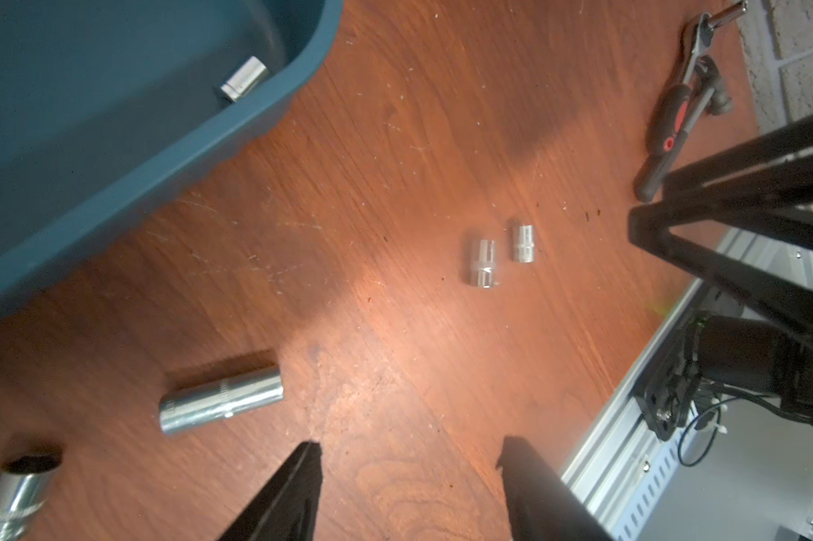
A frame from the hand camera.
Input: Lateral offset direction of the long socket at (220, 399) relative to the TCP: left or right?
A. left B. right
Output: A
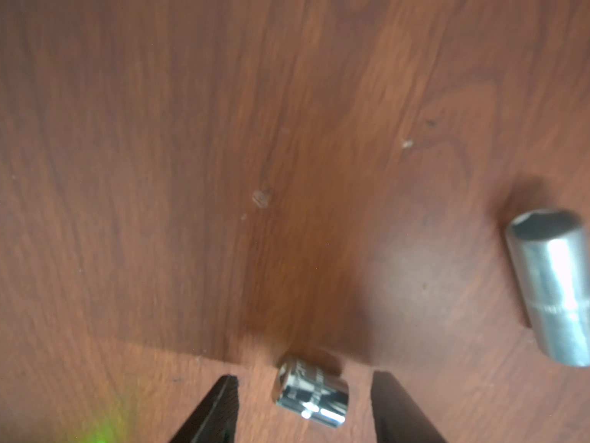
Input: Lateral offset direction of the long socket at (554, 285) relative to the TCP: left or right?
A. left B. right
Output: B
